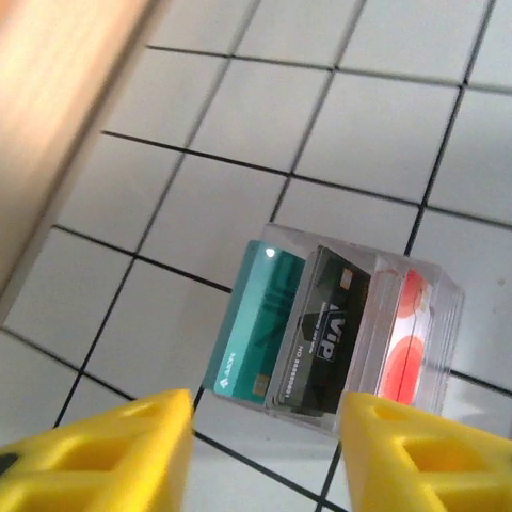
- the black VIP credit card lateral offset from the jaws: 32 millimetres to the right.
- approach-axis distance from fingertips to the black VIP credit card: 117 millimetres.
